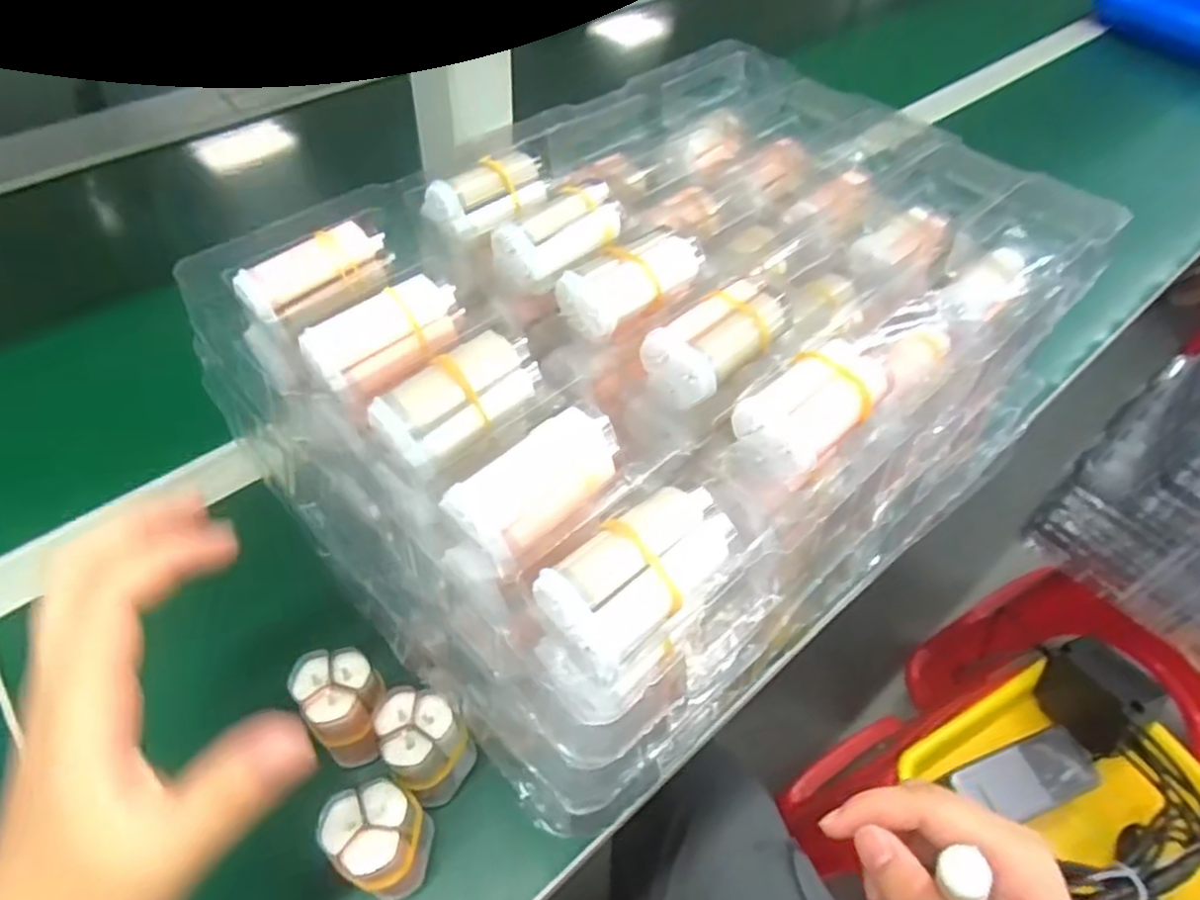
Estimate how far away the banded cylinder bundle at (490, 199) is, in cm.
37.4
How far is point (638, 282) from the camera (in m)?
0.32
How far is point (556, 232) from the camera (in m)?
0.34
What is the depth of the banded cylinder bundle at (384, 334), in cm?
30.9
